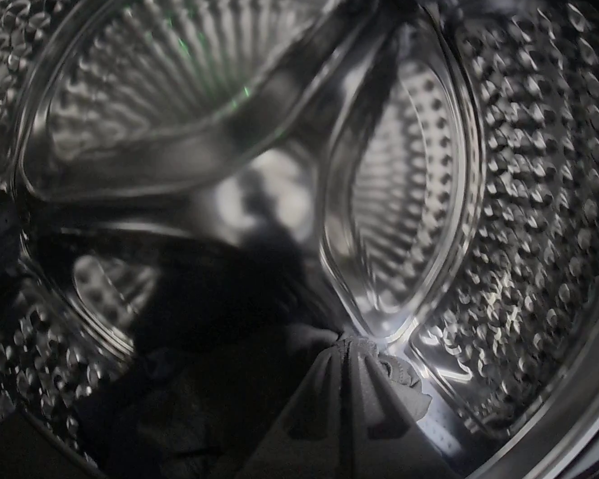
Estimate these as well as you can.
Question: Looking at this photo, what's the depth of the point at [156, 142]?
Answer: approximately 163 millimetres

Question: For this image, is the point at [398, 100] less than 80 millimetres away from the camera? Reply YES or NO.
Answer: NO

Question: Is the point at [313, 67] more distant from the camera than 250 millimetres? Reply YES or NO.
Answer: NO

